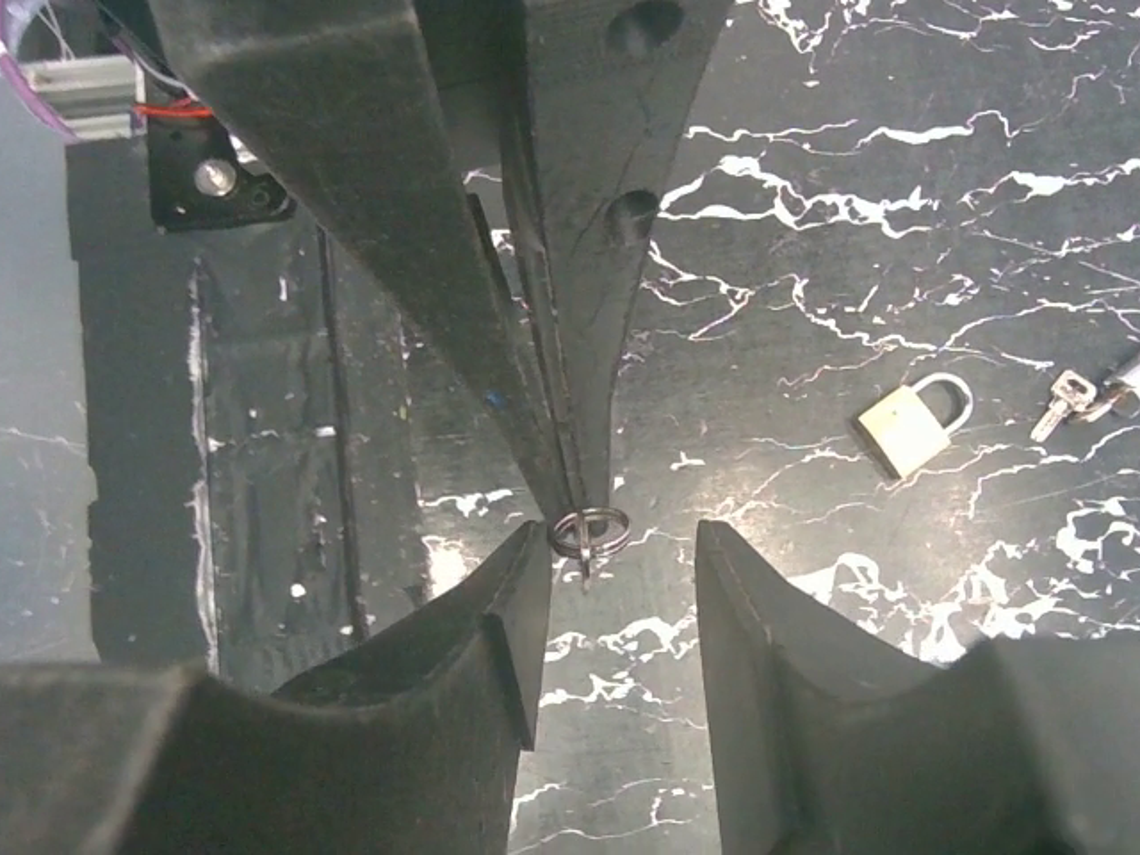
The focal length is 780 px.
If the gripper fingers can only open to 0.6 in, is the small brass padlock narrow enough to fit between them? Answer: Nope.
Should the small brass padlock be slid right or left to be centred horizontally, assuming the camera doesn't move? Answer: Left.
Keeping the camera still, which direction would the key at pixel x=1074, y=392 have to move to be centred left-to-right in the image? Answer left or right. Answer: Left.
